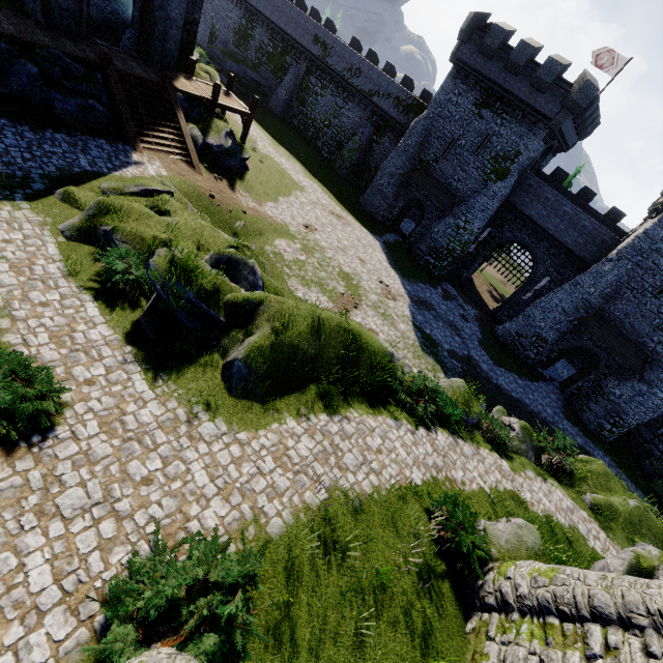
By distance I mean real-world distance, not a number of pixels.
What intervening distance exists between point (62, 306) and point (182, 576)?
749cm

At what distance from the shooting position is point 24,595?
4.94 m

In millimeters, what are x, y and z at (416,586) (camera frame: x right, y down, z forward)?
(2031, 6069, 7879)

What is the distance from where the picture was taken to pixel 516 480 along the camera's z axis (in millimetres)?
13758

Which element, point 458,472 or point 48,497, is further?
point 458,472

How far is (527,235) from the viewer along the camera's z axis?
30.3 m

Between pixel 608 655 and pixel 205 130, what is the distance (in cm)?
2623

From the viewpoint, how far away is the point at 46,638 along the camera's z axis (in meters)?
4.77

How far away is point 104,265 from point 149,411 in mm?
5577

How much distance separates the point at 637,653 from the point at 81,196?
1892 centimetres

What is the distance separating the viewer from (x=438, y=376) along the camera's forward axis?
20.1 metres

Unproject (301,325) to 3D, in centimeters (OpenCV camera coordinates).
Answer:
(-95, -18, 1070)

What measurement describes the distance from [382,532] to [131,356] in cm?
787

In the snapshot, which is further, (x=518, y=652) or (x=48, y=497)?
(x=518, y=652)

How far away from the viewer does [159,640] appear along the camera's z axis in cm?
495

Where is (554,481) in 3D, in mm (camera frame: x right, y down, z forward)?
(10501, 7042, 15594)

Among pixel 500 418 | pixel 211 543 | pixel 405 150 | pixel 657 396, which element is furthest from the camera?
pixel 405 150

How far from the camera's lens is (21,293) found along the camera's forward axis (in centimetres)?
854

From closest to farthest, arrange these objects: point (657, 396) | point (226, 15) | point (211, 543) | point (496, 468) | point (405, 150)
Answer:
point (211, 543)
point (496, 468)
point (657, 396)
point (405, 150)
point (226, 15)

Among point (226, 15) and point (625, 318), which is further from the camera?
point (226, 15)

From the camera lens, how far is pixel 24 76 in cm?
1357

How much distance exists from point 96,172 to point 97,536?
1416 cm

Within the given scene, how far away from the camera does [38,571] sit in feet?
17.0
